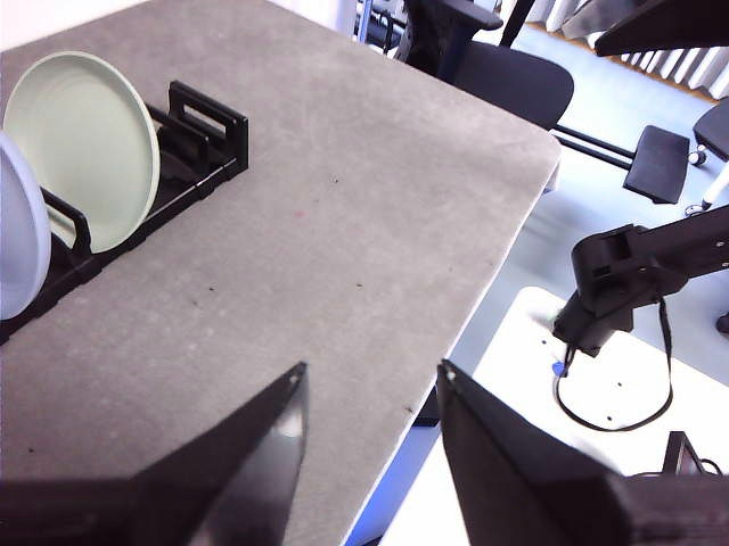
The depth at the point at x=674, y=466 is 375 millimeters.
The camera is separated from the point at x=131, y=229 by 529 millimeters.
The point at x=164, y=345 has a depth from the camera of 507 millimeters.
The offset in depth of the point at x=539, y=107 relative to the point at x=183, y=167 is 999 millimeters.
The z-distance from the camera to the point at x=60, y=213 is 543 millimeters.
